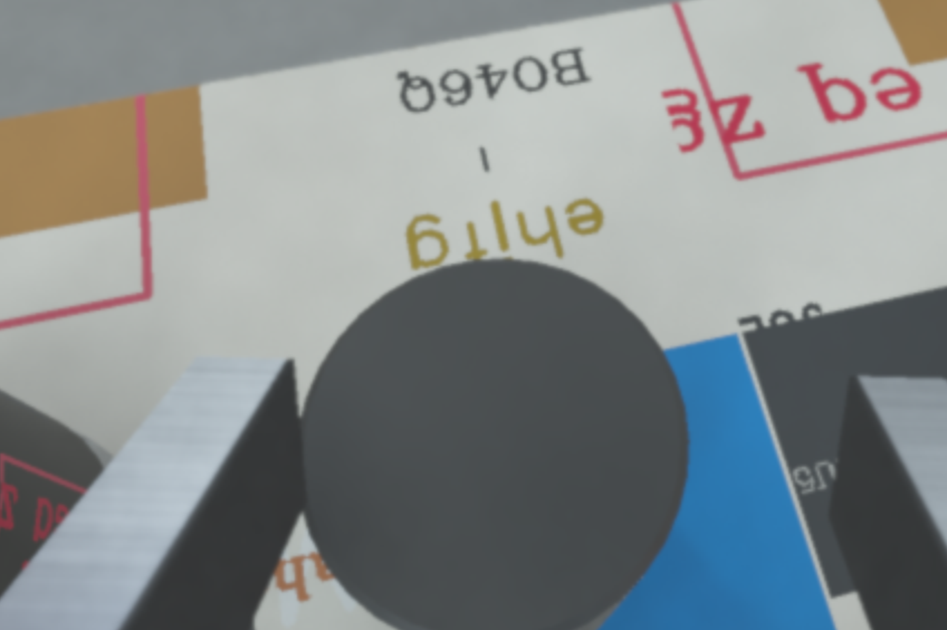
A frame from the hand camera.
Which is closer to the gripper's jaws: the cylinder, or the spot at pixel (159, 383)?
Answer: the cylinder
